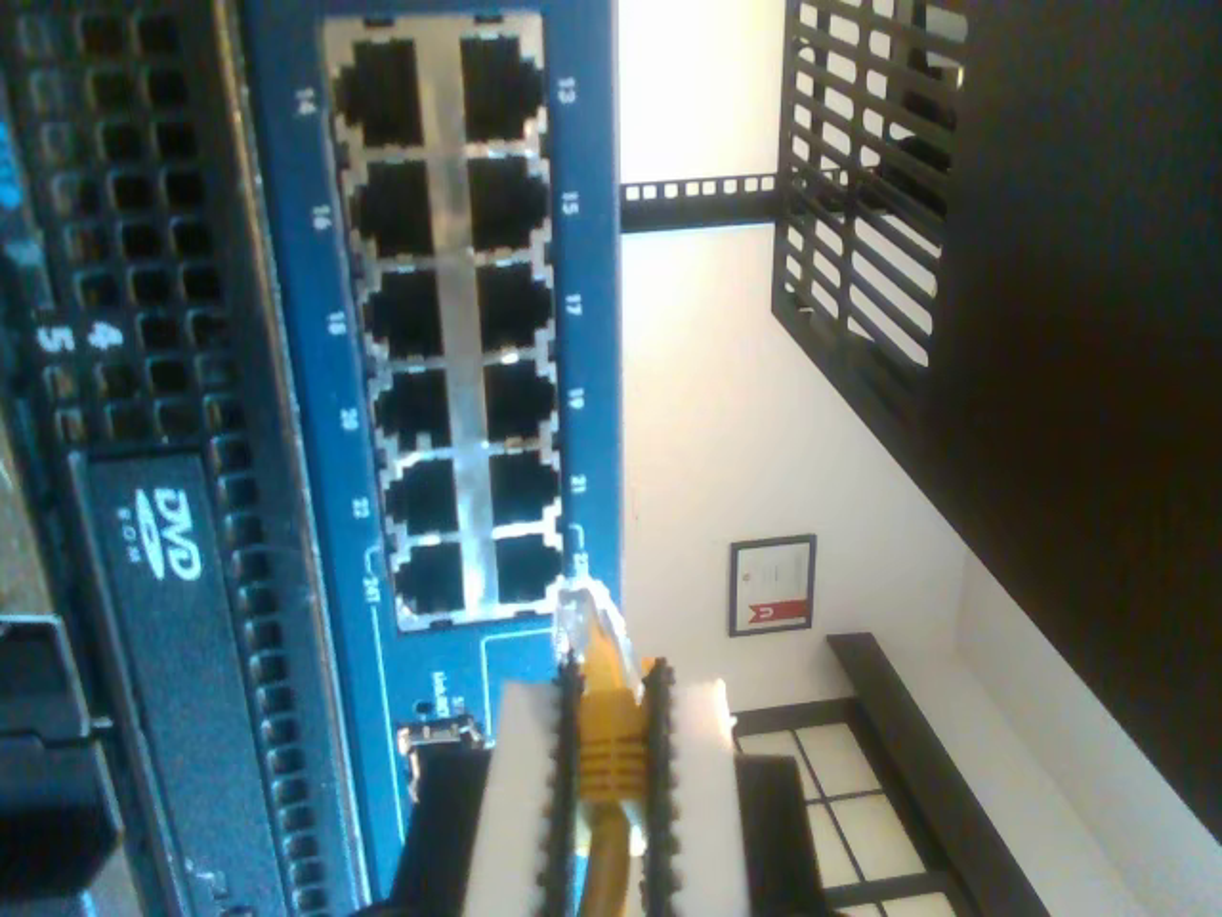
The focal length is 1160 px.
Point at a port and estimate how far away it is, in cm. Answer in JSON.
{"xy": [506, 195], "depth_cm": 14.8}
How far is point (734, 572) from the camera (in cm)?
326.4
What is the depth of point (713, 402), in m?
2.96
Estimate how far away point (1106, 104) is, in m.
0.30
